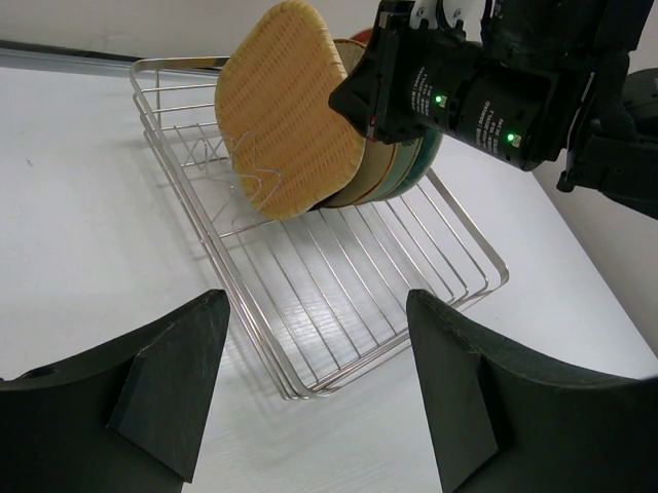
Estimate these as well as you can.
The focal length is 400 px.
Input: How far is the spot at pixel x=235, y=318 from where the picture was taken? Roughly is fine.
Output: Roughly 43 cm
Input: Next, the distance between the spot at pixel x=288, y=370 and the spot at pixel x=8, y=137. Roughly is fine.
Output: Roughly 40 cm
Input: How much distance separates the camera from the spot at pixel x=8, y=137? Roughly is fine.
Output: Roughly 44 cm
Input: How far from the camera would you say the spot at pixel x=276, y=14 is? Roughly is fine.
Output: Roughly 41 cm
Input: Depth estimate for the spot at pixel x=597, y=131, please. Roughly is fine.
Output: Roughly 21 cm
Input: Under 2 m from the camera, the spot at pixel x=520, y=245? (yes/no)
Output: Yes
